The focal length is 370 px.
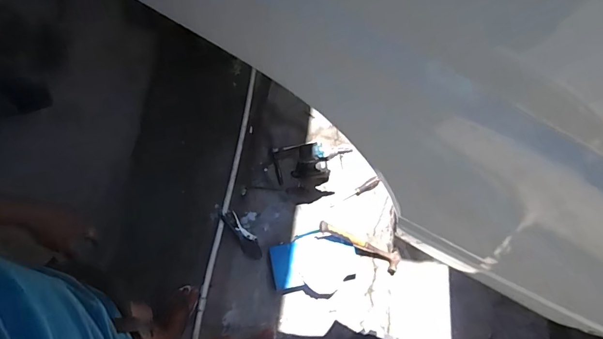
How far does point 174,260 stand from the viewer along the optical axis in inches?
51.35

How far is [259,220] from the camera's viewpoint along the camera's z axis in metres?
1.382

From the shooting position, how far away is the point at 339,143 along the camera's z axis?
1.477 metres

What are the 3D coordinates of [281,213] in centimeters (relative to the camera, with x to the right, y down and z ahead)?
(-7.5, 16.5, 139.5)

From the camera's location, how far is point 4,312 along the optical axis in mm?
262

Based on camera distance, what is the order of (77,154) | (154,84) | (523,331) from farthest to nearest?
(154,84), (77,154), (523,331)

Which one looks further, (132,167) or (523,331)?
(132,167)

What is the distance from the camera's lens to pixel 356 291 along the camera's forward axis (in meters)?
1.308

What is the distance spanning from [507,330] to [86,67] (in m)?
1.869

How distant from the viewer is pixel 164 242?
1.329 m

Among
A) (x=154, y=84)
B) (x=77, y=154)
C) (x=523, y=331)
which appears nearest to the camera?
(x=523, y=331)

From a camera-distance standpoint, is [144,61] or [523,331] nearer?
[523,331]

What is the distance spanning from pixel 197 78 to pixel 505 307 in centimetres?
145.7

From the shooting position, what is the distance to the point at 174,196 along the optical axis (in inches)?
55.06

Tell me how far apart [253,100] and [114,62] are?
623mm

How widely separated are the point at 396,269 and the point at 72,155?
1.282m

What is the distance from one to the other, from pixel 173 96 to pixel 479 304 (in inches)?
55.91

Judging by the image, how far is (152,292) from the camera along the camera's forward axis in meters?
1.254

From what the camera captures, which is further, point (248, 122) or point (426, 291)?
point (248, 122)

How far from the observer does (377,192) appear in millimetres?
1407

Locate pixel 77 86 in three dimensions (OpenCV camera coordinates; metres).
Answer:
(-0.903, -0.333, 1.498)

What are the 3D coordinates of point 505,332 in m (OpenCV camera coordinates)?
(0.697, 0.557, 1.266)

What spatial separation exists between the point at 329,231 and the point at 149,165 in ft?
2.419
